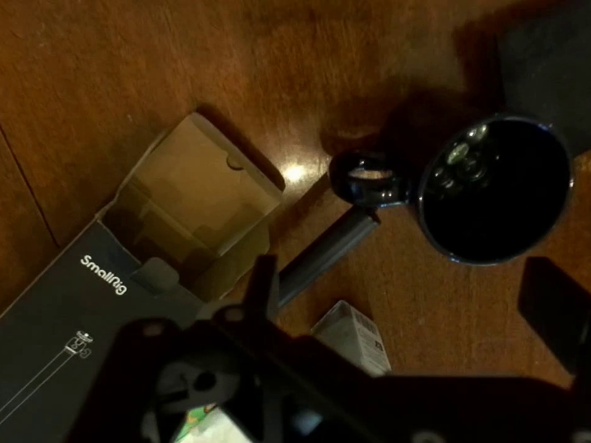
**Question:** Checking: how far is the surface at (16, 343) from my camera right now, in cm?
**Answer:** 27.7 centimetres

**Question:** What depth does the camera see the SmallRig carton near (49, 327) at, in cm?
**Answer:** 27.4 centimetres

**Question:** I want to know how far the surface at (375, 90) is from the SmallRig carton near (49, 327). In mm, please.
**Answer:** 248 millimetres

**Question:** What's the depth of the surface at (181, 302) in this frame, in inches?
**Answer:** 10.7 inches

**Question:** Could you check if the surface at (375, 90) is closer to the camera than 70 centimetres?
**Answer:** yes

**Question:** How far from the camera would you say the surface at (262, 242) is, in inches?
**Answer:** 11.8 inches

